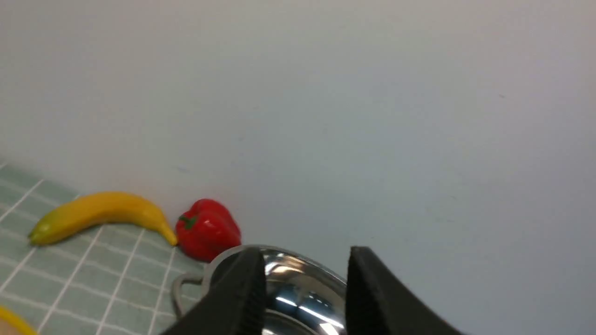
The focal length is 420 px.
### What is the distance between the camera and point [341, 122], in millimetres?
548mm.

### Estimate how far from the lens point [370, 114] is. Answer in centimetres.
54.8cm.

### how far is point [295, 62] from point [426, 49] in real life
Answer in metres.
0.160m.

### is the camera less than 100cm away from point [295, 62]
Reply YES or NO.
YES.

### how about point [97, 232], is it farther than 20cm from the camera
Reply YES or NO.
YES.

